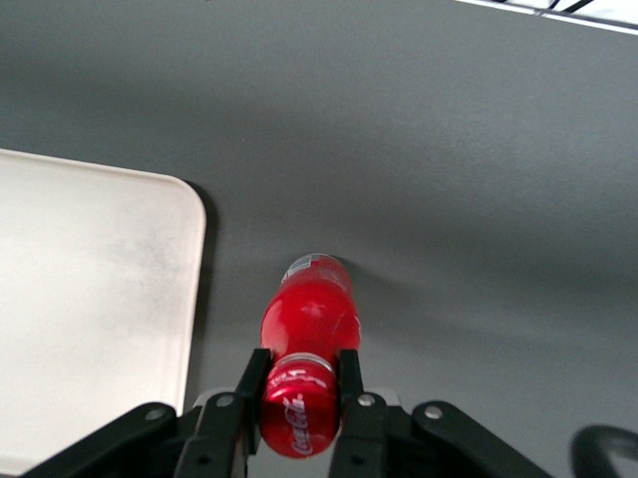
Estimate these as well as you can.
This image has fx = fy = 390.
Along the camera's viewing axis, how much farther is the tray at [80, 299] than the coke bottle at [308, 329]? Around 15.5 centimeters deeper.
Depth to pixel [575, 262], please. Looks like 31.7 centimeters.
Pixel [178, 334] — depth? It's roughly 31.8 centimeters from the lens.
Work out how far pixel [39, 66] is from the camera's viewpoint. About 29.8 centimeters.
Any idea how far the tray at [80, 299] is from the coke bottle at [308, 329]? approx 25.0 centimeters
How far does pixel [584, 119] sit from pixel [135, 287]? About 39.0 centimeters.
